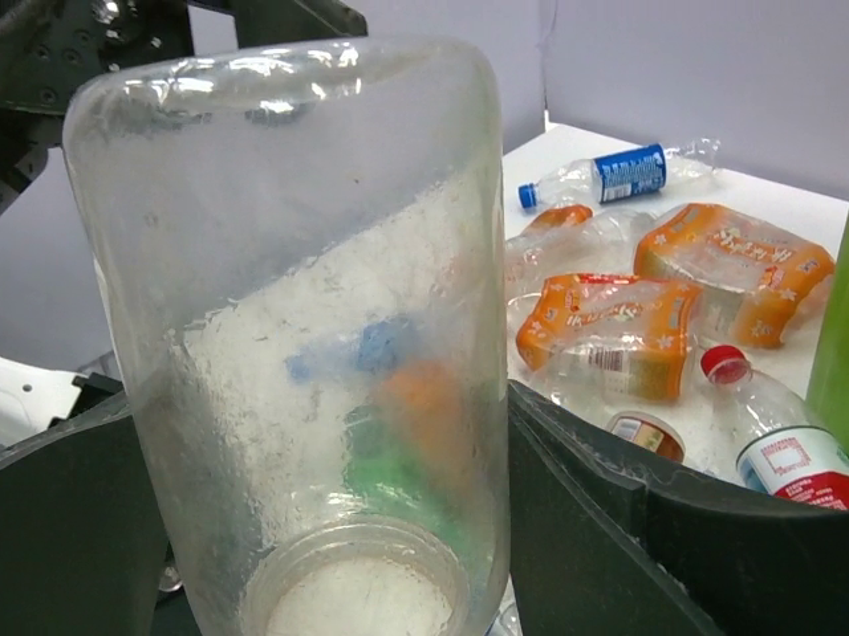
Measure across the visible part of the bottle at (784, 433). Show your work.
True span ≈ 6.2 cm
Endpoints: (737, 470), (812, 413)
Span in the image = sqrt((812 - 737)^2 + (470 - 413)^2) = 94 px
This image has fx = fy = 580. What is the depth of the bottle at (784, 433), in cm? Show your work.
Depth = focal length * true span / span in the image = 580 * 6.2 / 94 = 38.3 cm
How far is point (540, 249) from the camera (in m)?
0.626
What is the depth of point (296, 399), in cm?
9.3
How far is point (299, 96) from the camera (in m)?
0.076
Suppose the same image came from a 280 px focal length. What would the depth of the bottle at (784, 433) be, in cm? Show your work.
Depth = focal length * true span / span in the image = 280 * 6.2 / 94 = 18.5 cm
